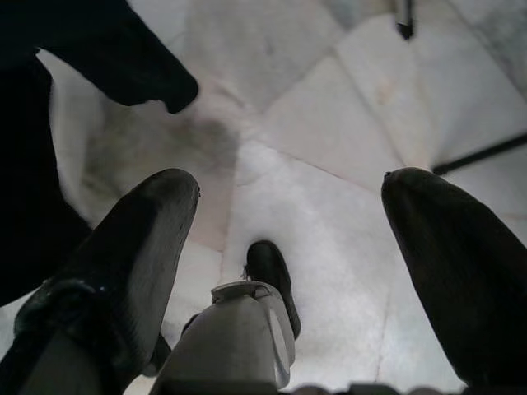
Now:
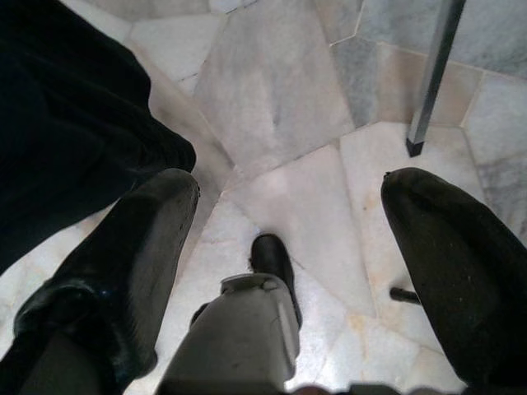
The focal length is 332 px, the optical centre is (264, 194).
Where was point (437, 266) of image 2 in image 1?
on the gripper
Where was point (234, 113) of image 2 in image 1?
[228, 56]
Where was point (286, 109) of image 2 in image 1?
[276, 36]
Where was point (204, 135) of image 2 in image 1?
[206, 85]
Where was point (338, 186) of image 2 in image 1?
[348, 90]
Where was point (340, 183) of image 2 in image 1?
[348, 87]
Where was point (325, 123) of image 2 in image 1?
[316, 37]
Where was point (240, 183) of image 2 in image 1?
[254, 118]
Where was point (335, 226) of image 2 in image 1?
[357, 129]
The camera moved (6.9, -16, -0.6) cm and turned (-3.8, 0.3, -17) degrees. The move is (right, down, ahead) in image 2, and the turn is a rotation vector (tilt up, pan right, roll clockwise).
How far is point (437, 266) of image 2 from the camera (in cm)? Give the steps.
Match in image 1: it moves with the camera, so can't triangulate
Estimated depth ≈ 7.5 cm
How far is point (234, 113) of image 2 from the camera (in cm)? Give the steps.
Match in image 1: (228, 56)
Lens distortion: small
With the camera's turn undone = (228, 56) rotated by (3.8, -0.3, 17) degrees = (272, 25)
Disparity in y = 25 - 113 = -88 px
Pixels from centre = 25 - 194 = -169 px
Depth = (focal length · move down - pixels from centre · move ahead) / disparity = (332 · (-16) - (-169) · (-0.6)) / (-88) = (-5312 - 101.4) / (-88) = -5413.4 / (-88) = 61.5 cm
